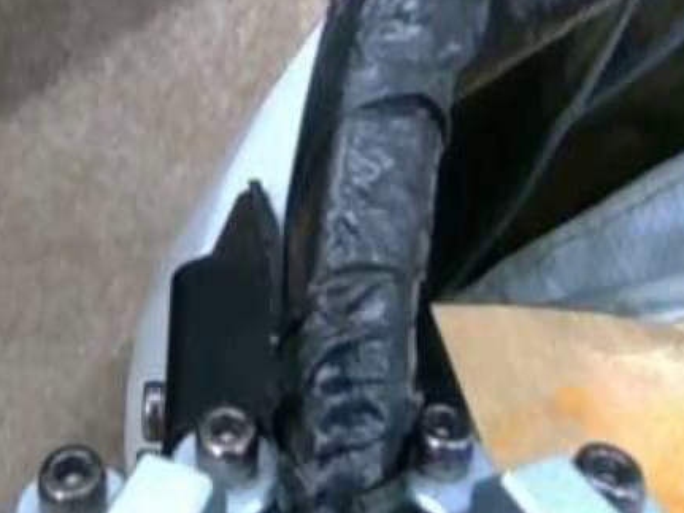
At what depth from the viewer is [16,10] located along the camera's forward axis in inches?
17.89

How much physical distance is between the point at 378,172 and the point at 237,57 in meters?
0.417

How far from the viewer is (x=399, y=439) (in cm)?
10.1

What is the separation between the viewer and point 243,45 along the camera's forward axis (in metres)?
0.514

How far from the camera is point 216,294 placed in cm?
11.5

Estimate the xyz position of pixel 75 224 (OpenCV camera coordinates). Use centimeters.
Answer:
(-15.2, -1.4, 42.5)

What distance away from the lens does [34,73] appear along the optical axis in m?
0.445

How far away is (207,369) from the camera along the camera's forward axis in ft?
0.356

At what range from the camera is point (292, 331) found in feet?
0.345

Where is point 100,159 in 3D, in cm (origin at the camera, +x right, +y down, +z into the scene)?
(-14.3, -4.3, 44.4)

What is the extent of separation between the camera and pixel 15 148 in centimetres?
42.4

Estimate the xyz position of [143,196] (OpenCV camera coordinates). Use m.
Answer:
(-0.118, -0.027, 0.448)

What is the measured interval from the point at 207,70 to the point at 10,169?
0.137m

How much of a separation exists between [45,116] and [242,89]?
12.7 cm

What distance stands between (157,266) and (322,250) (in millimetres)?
347

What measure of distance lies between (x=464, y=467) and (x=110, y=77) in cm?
41.0

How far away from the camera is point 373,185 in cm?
10.7
